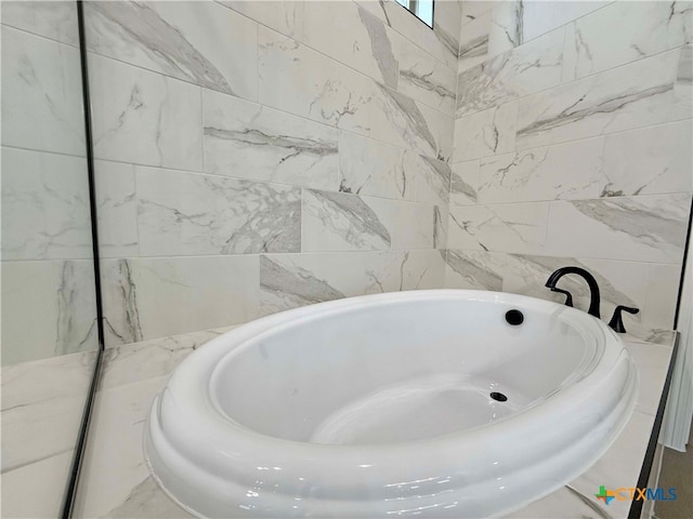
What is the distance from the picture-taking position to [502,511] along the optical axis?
0.30m

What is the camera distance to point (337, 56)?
1086mm

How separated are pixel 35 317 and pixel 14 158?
200 mm

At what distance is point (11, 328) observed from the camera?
31 centimetres

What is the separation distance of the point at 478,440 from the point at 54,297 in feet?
2.12

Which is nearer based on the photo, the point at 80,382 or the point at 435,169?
the point at 80,382

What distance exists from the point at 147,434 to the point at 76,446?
0.08 meters

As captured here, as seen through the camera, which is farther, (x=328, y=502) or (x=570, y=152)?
(x=570, y=152)

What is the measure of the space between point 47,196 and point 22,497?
421 millimetres

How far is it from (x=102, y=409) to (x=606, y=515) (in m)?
0.69

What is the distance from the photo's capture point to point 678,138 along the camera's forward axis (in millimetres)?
949

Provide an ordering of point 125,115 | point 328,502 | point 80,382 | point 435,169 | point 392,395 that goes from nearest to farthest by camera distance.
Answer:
point 328,502
point 80,382
point 125,115
point 392,395
point 435,169

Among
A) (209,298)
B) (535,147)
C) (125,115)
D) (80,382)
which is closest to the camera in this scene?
(80,382)

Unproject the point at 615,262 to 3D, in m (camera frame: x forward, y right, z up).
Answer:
(1.09, 0.99, -0.01)

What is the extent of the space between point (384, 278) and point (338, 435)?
0.67m

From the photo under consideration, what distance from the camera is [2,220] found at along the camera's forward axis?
318 millimetres

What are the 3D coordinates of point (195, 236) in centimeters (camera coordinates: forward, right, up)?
(85, -43, 7)

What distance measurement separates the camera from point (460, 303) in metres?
1.17

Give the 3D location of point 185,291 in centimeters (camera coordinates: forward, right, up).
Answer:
(85, -46, -9)

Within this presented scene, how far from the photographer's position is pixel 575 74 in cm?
116

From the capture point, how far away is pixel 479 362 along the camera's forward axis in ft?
3.83

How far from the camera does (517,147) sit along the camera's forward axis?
4.39 ft
